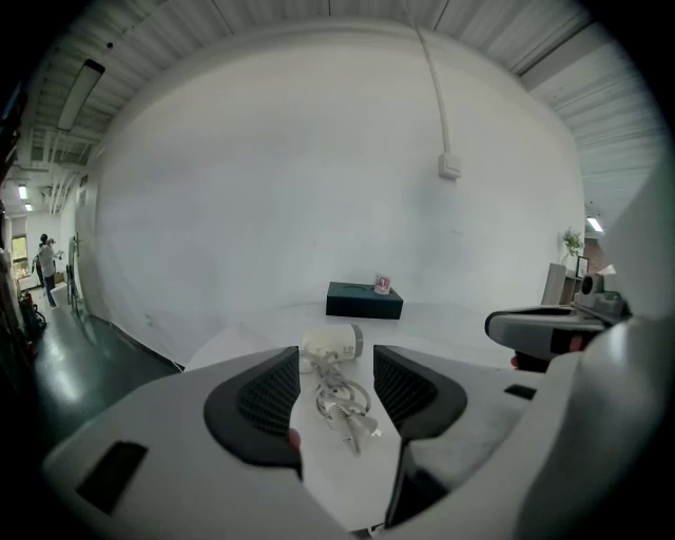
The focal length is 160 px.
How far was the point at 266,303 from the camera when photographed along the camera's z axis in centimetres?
62.6

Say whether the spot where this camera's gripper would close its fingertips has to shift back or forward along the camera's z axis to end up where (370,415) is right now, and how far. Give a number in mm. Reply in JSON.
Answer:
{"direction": "forward", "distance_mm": 79}

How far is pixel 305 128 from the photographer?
1.635 feet

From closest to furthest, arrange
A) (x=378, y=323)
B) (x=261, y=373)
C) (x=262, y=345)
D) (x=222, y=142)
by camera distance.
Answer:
1. (x=261, y=373)
2. (x=262, y=345)
3. (x=378, y=323)
4. (x=222, y=142)

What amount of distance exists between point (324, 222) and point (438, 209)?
0.455m

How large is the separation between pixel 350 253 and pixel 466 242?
514 mm

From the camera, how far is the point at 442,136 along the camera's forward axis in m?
0.490

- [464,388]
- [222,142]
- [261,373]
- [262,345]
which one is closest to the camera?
[464,388]

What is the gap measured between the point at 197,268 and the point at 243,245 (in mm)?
288

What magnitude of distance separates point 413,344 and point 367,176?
0.569m

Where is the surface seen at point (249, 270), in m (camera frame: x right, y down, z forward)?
(-0.357, 0.002, 0.603)

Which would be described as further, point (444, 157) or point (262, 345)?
point (444, 157)

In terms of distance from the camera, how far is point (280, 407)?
0.260ft

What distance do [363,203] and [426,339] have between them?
49.0 centimetres

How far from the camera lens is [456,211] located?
55.1 cm

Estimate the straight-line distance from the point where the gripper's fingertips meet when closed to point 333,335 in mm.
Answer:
182

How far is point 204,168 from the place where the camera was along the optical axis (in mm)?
523

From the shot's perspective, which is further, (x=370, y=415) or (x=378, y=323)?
(x=378, y=323)

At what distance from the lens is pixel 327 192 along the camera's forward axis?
54.8 cm

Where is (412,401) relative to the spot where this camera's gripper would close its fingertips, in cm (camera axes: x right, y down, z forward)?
(3.0, 1.3, -4.8)

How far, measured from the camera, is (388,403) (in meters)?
0.080

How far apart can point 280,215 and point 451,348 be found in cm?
69.5

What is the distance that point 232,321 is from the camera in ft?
2.116

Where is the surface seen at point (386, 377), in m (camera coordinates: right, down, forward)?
(0.032, 0.070, 0.090)

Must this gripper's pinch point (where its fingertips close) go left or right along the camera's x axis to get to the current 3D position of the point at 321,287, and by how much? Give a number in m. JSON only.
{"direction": "left", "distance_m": 0.069}

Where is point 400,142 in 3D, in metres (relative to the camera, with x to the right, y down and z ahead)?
(0.248, -0.501, 0.504)
